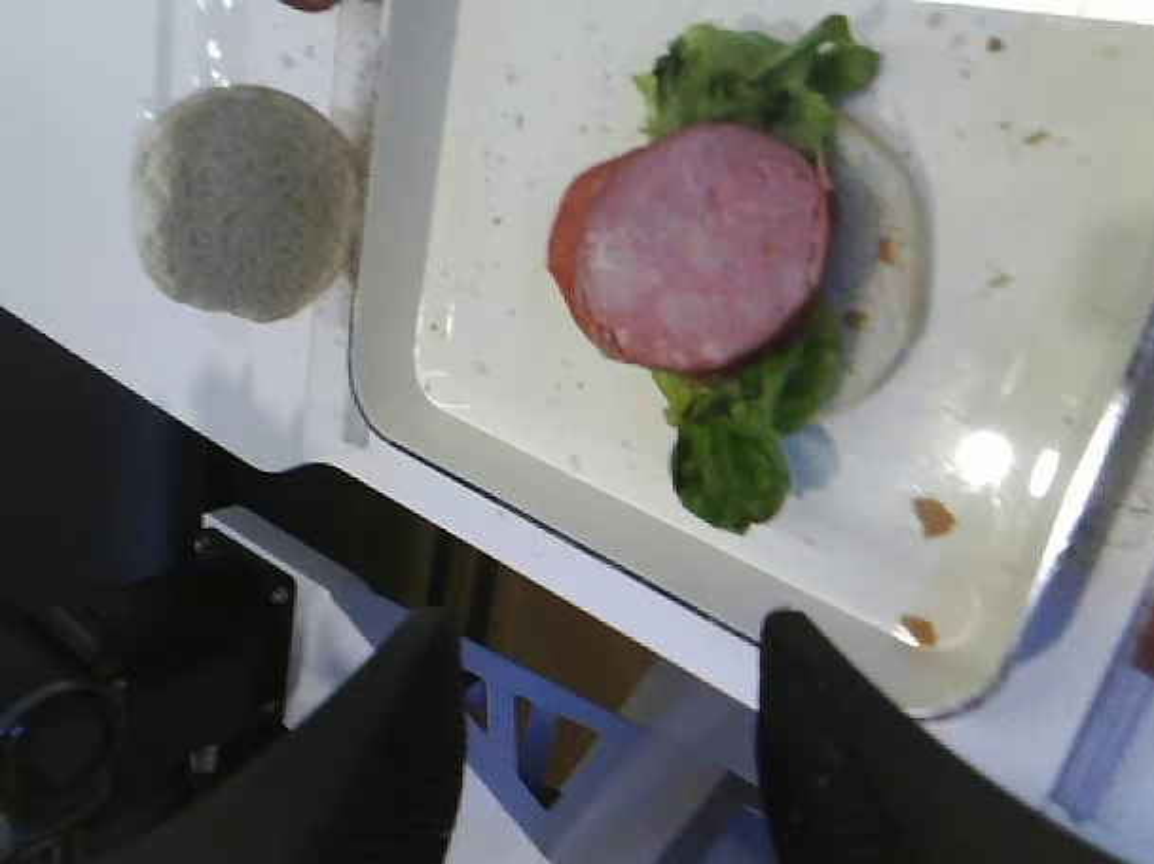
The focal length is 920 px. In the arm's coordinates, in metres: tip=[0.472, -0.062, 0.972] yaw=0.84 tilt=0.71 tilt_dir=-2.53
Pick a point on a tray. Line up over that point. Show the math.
Tray: pixel (1026, 124)
Going straight down, the gripper lands at: (608, 615)
Offset right in the picture ~ 0.002 m
Offset up in the picture ~ 0.073 m
Picture right, in the arm's axes = (cos(yaw), sin(yaw)) = (cos(0.84), sin(0.84)) = (0.667, 0.745)
Picture up, in the arm's axes = (-sin(yaw), cos(yaw)) = (-0.745, 0.667)
Move = offset right * picture right + offset up * picture up = 0.002 * (0.667, 0.745) + 0.073 * (-0.745, 0.667) = (-0.053, 0.050) m
Target = tip + move = (0.472, -0.062) + (-0.053, 0.050) = (0.419, -0.012) m
Length of the move = sqrt((-0.053)**2 + 0.050**2) = 0.073 m
Already lined up (within 0.02 m)? 0.073 >= 0.02, so no
